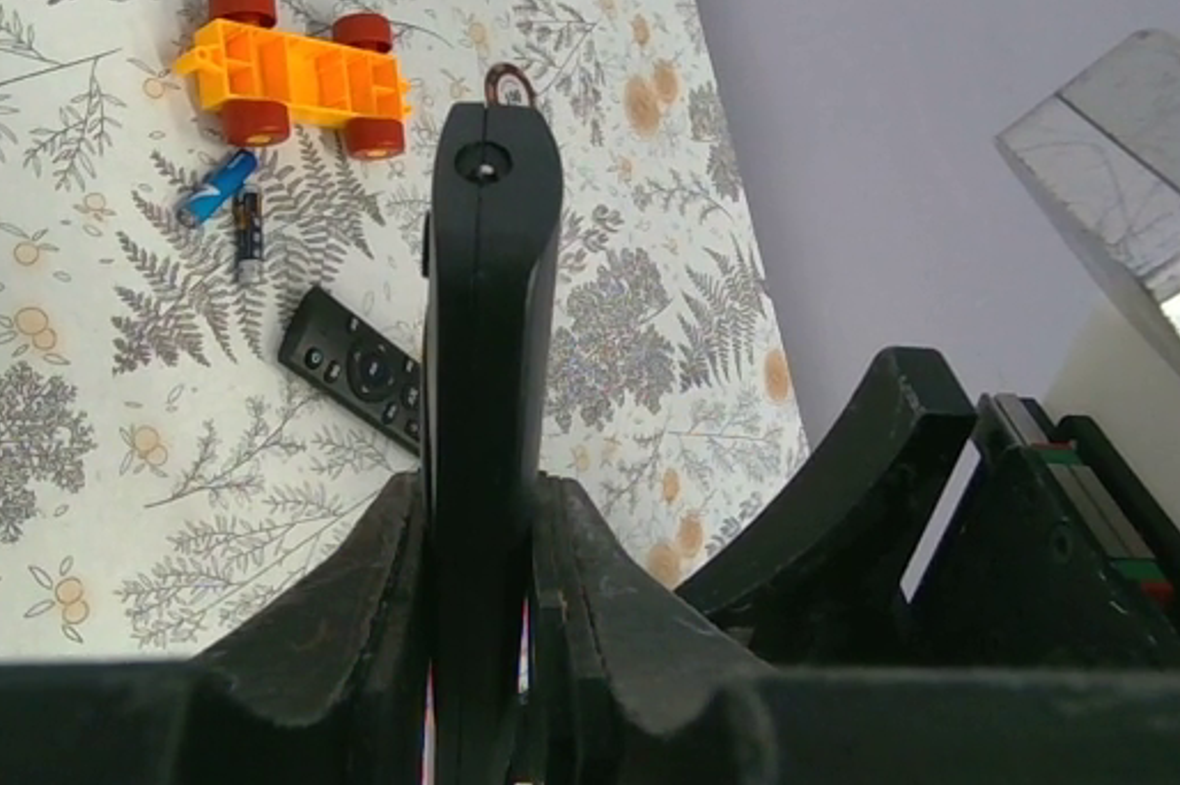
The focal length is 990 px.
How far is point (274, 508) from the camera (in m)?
0.414
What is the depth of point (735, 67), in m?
0.753
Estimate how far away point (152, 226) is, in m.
0.386
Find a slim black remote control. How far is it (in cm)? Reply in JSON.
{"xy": [336, 352], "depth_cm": 43.2}
